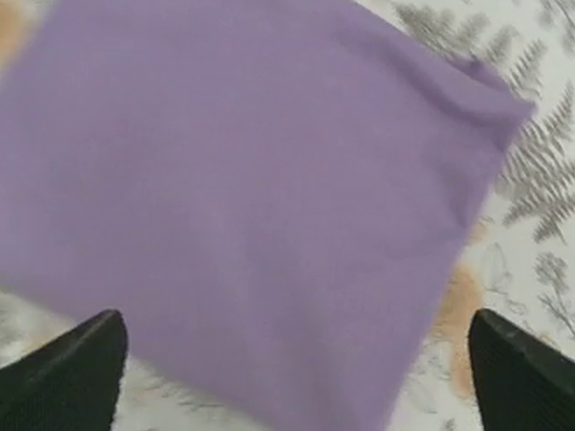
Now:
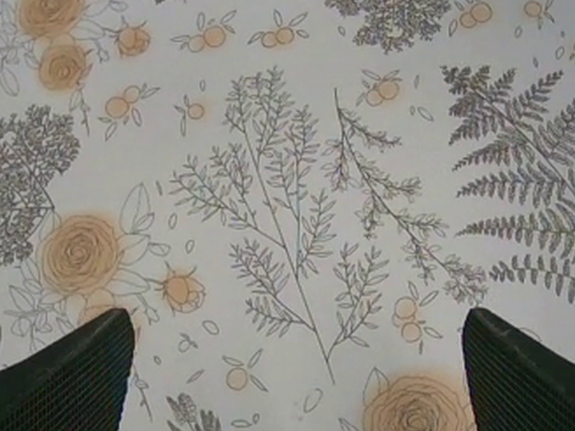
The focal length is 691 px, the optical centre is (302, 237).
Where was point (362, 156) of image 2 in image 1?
out of view
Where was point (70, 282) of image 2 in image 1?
out of view
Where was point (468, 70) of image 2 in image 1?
hidden
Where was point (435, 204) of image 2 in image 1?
out of view
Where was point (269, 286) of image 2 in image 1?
out of view
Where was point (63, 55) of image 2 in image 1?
out of view
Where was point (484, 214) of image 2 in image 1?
out of view
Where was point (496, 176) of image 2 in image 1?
out of view
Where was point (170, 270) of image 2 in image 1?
out of view
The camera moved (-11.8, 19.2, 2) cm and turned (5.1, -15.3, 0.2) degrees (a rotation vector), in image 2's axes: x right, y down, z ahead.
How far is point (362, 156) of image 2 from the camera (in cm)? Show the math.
In image 1: out of view, so can't triangulate
Depth: about 31.6 cm
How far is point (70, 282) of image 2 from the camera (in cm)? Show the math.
In image 1: out of view, so can't triangulate
Depth: about 31.9 cm
